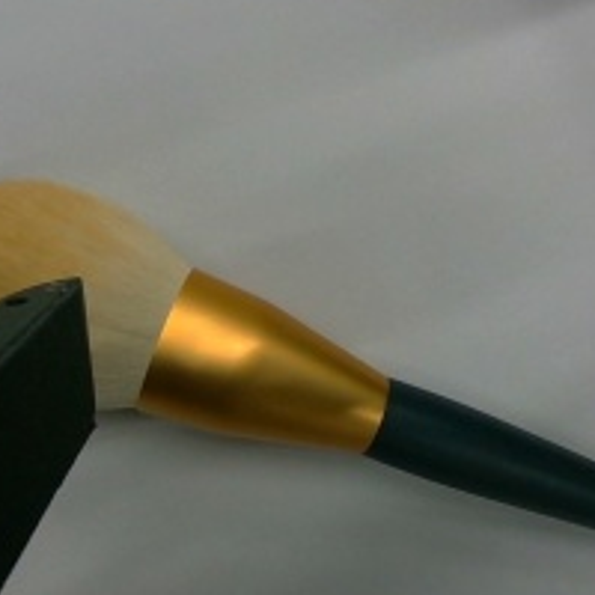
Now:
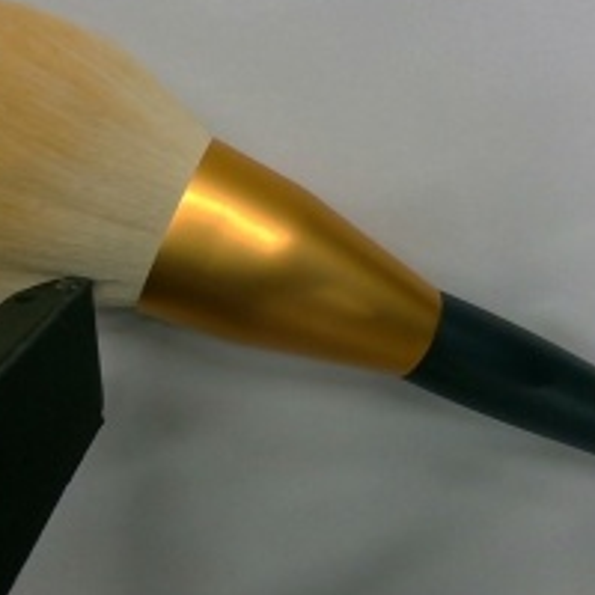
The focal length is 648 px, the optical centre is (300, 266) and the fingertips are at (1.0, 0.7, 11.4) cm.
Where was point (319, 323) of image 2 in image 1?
[287, 410]
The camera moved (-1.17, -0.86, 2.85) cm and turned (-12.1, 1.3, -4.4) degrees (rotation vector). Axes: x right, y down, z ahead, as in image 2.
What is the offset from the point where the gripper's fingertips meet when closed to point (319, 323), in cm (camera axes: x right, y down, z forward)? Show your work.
In image 1: (287, 410)
Lens distortion: small
With the camera's turn undone = (287, 410) rotated by (12.1, -1.3, 4.4) degrees = (267, 269)
Shift in y = 269 − 323 = -54 px
Pixels from centre = 269 − 266 = 3 px
Depth = (focal length × move down − pixels from centre × move ahead) / shift = (648 × (-0.86) − 3 × 2.85) / (-54) = (-557.28 − 8.55) / (-54) = -565.83 / (-54) = 10.5 cm
Right of the camera = (x − centre x) × depth / focal length = (319 − 300) × 10.5 / 648 = 0.3 cm
Down from the camera = (y − centre y) × depth / focal length = (323 − 266) × 10.5 / 648 = 0.9 cm
From the fingertips = (right, down, depth) − fingertips = (0.3, 0.9, 10.5) − (1.0, 0.7, 11.4) = (-0.7, 0.2, -0.9) cm
Is that point where the fingertips would close? yes
